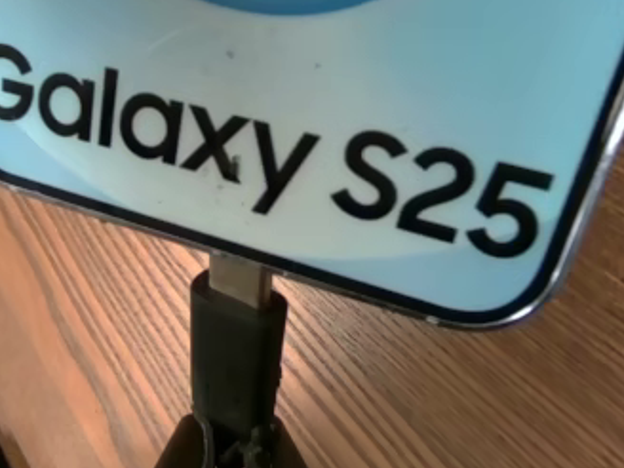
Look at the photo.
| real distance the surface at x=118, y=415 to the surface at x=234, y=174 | 0.259 m |
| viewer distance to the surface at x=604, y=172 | 0.056 m |
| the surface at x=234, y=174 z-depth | 0.064 m |
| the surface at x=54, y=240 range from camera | 0.320 m |
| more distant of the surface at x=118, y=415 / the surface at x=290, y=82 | The surface at x=118, y=415 |
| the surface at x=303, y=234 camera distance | 0.064 m |
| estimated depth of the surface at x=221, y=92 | 0.062 m |
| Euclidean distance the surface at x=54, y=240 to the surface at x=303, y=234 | 0.292 m |
